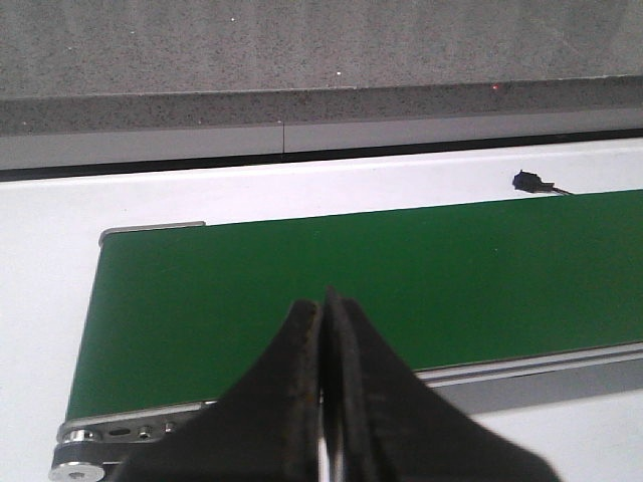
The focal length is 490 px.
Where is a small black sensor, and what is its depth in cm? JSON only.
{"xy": [527, 181], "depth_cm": 56.0}
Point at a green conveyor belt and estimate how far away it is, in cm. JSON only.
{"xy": [402, 272], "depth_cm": 36.8}
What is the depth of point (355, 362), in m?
0.087
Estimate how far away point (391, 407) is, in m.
0.072
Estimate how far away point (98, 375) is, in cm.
29.8
